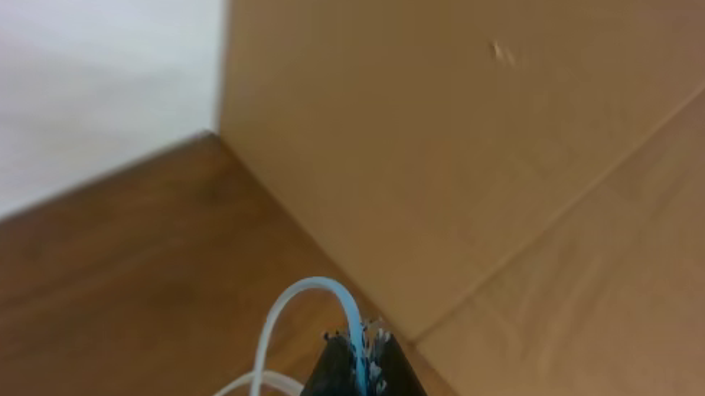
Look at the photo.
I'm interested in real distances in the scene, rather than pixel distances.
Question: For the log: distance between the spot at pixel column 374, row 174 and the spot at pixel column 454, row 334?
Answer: ~20.2cm

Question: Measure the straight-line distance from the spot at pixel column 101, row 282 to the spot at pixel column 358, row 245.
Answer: ~29.0cm

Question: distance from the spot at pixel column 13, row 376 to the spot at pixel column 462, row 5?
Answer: ~51.3cm

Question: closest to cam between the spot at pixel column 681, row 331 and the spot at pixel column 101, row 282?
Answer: the spot at pixel column 681, row 331

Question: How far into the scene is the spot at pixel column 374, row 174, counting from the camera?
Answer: ~48.6cm

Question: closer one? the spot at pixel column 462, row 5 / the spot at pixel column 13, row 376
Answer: the spot at pixel column 462, row 5

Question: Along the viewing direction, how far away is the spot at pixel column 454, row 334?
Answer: ~51.9cm

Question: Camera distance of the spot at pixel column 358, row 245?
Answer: ~56.4cm

